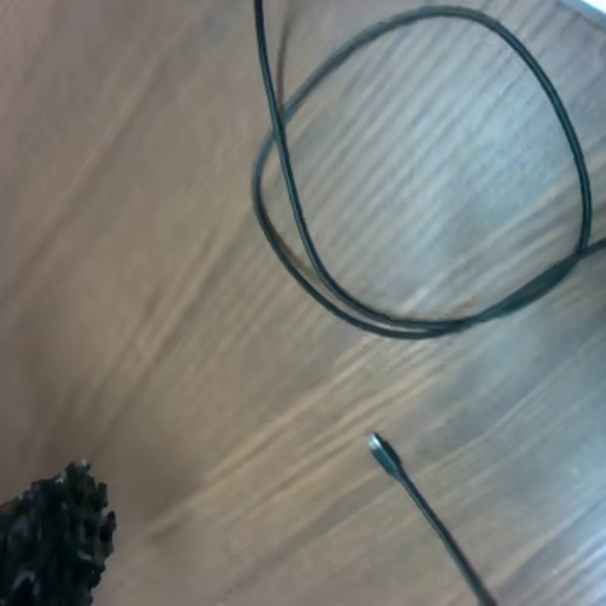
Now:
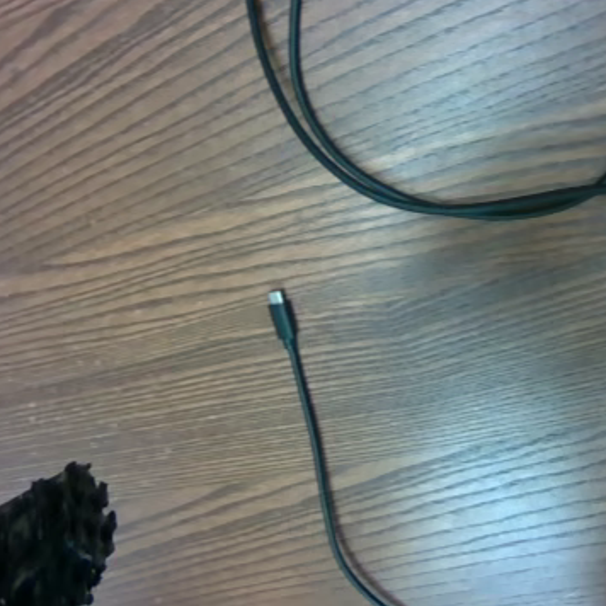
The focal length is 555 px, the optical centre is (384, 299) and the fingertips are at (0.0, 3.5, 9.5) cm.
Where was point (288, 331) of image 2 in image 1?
[393, 466]
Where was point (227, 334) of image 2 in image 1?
[348, 487]
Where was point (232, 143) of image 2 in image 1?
[297, 339]
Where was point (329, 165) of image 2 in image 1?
[366, 327]
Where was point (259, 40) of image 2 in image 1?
[286, 261]
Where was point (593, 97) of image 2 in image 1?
[541, 190]
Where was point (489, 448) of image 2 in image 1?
[605, 502]
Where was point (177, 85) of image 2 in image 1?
[245, 315]
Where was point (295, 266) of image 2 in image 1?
[378, 411]
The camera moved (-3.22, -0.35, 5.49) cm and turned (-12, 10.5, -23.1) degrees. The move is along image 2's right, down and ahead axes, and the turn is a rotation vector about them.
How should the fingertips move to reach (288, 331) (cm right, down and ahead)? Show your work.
Same point in image 1: (393, 466)
Lens distortion: small
With the camera's turn undone = (393, 466) rotated by (12, -10.5, 23.1) degrees = (252, 320)
Shift in x = 252 − 288 = -36 px
Pixels from centre = 252 − 384 = -132 px
Depth = (focal length × move right − pixels from centre × move ahead) / shift = (555 × (-3.22) − (-132) × 5.49) / (-36) = (-1787.1 − (-724.68)) / (-36) = -1062.42 / (-36) = 29.5 cm
Right of the camera = (x − centre x) × depth / focal length = (288 − 384) × 29.5 / 555 = -5.1 cm
Down from the camera = (y − centre y) × depth / focal length = (331 − 299) × 29.5 / 555 = 1.7 cm
From the fingertips = (right, down, depth) − fingertips = (-5.1, 1.7, 29.5) − (0.0, 3.5, 9.5) = (-5.1, -1.8, 20.0) cm
If I closed now, would that point be between the fingertips? no
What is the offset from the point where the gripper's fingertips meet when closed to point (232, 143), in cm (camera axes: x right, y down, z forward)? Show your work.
Same point in image 1: (297, 339)
Lens distortion: small
With the camera's turn undone = (297, 339) rotated by (12, -10.5, 23.1) degrees = (204, 163)
Shift in x = 204 − 232 = -28 px
Pixels from centre = 204 − 384 = -180 px
Depth = (focal length × move right − pixels from centre × move ahead) / shift = (555 × (-3.22) − (-180) × 5.49) / (-28) = (-1787.1 − (-988.2)) / (-28) = -798.9 / (-28) = 28.5 cm
Right of the camera = (x − centre x) × depth / focal length = (232 − 384) × 28.5 / 555 = -7.8 cm
Down from the camera = (y − centre y) × depth / focal length = (143 − 299) × 28.5 / 555 = -8.0 cm
From the fingertips = (right, down, depth) − fingertips = (-7.8, -8.0, 28.5) − (0.0, 3.5, 9.5) = (-7.8, -11.5, 19.0) cm
If I closed now, would that point be between the fingertips? no
